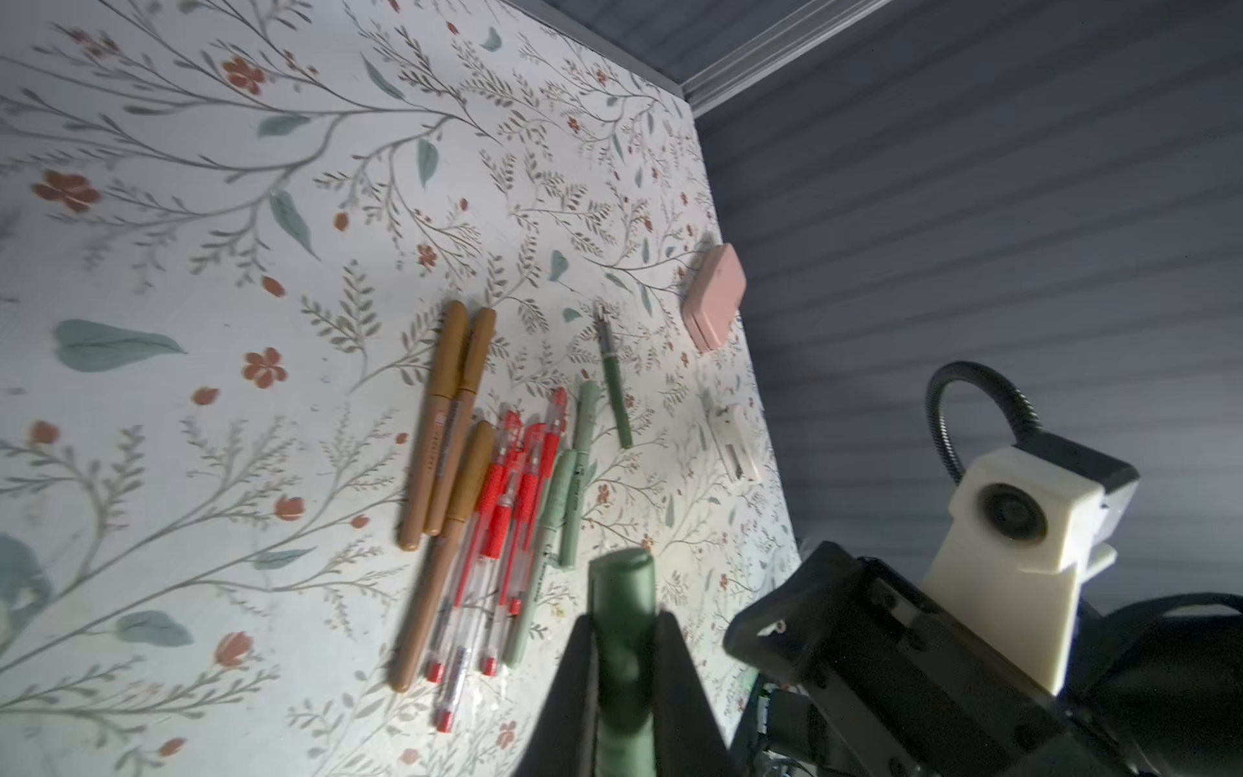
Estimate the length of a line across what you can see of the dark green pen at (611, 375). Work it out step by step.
True span ≈ 12.1 cm
Opposite edges: (600, 308), (625, 448)
Span in the image = √((625 - 600)² + (448 - 308)²) = 142 px
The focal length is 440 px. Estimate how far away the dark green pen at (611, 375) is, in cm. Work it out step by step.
Depth = focal length · true span / span in the image = 440 · 12.1 / 142 = 37.5 cm
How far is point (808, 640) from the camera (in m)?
0.192
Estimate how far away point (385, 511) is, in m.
0.228
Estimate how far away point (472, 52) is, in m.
0.320
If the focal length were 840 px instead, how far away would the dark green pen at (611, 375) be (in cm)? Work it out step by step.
Depth = focal length · true span / span in the image = 840 · 12.1 / 142 = 71.6 cm
